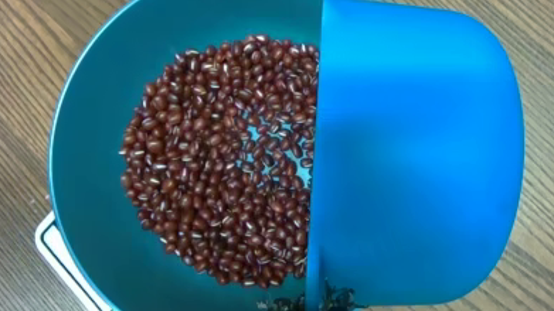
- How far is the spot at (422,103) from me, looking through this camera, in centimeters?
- 10.2 cm.
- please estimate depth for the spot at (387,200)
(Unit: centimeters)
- 10.1 cm.
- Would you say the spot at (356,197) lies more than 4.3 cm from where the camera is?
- Yes.
